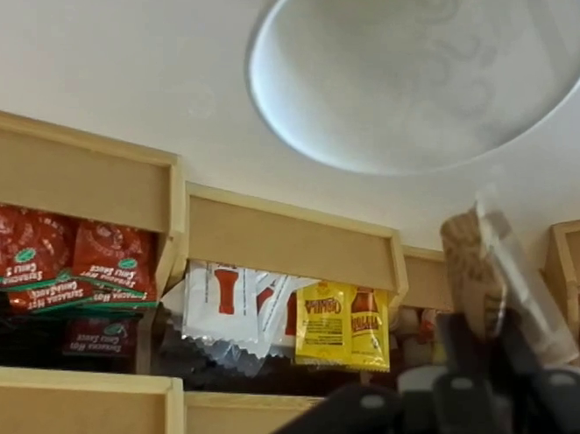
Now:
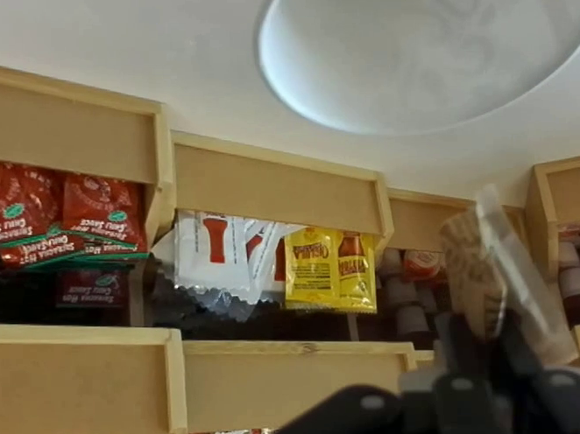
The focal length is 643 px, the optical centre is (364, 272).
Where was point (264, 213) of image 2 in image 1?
[276, 266]
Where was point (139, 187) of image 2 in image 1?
[152, 236]
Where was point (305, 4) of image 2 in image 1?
[302, 37]
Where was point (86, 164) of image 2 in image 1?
[98, 211]
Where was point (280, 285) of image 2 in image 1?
[291, 340]
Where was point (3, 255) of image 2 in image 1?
[12, 300]
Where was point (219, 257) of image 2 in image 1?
[228, 308]
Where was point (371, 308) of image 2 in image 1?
[384, 367]
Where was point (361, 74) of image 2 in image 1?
[361, 114]
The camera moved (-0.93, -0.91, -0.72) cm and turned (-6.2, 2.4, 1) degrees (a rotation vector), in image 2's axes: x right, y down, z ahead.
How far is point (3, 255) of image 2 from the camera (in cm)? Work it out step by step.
Same point in image 1: (12, 300)
Lens distortion: small
With the camera's turn undone = (12, 300) rotated by (6.2, -2.4, -1) degrees = (-24, 237)
Shift in x = -24 - 3 = -27 px
Pixels from centre = -24 - 364 = -388 px
Depth = (focal length × move right - pixels from centre × move ahead) / shift = (643 × (-0.93) - (-388) × (-0.72)) / (-27) = (-597.99 - 279.36) / (-27) = -877.35 / (-27) = 32.5 cm
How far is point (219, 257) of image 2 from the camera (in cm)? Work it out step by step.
Same point in image 1: (228, 308)
Lens distortion: small
With the camera's turn undone = (228, 308) rotated by (6.2, -2.4, -1) degrees = (200, 241)
Shift in x = 200 - 219 = -19 px
Pixels from centre = 200 - 364 = -164 px
Depth = (focal length × move right - pixels from centre × move ahead) / shift = (643 × (-0.93) - (-164) × (-0.72)) / (-19) = (-597.99 - 118.08) / (-19) = -716.07 / (-19) = 37.7 cm
